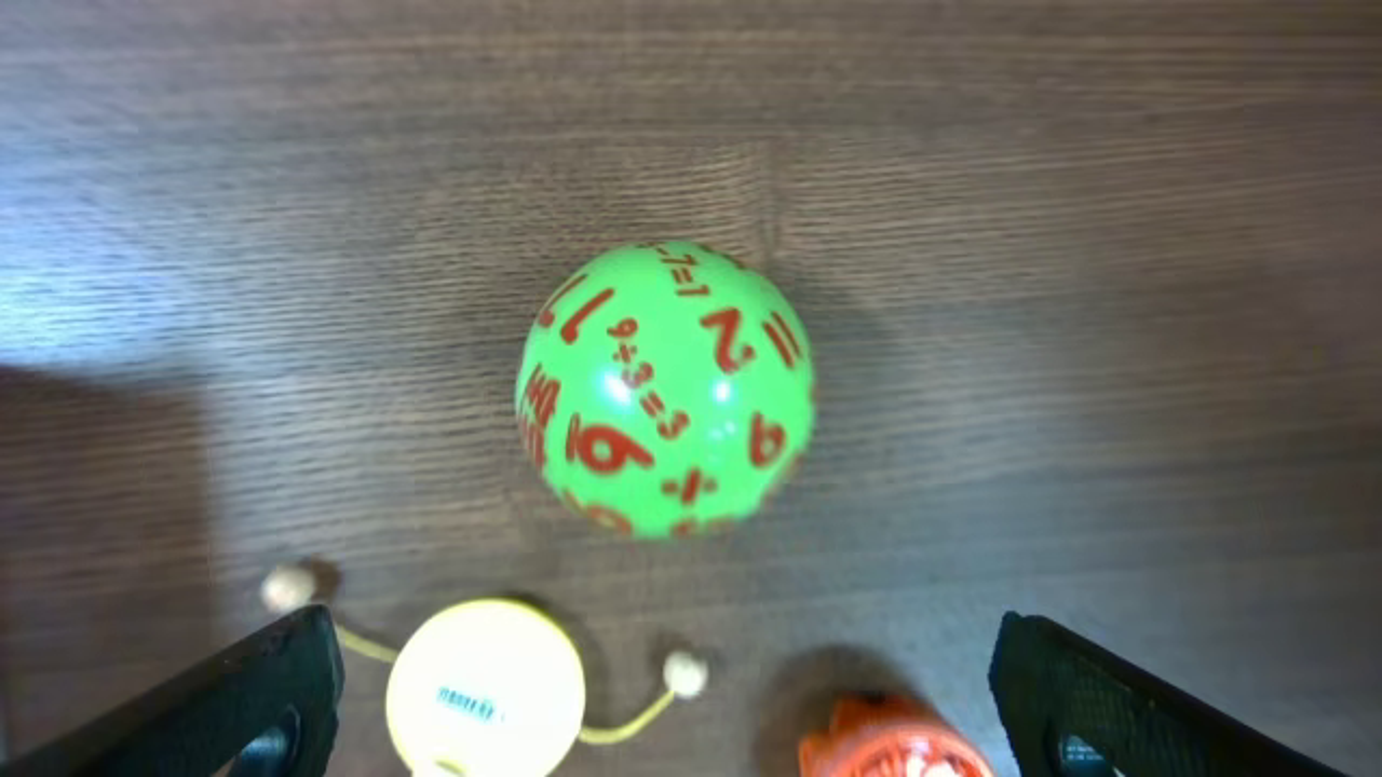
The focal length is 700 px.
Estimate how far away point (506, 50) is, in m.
0.187
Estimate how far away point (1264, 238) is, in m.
0.210
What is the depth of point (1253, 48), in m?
0.209
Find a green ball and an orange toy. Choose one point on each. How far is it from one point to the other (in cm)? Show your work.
Green ball: pixel (664, 406), depth ≈ 12.5 cm
Orange toy: pixel (890, 741), depth ≈ 17.6 cm
Gap in the image plane ≈ 10.3 cm
Depth gap = 17.6 - 12.5 = 5.1 cm
Straight-line distance = √(gap in the image plane² + depth gap²) = √(10.3² + 5.1²) = 11.5 cm
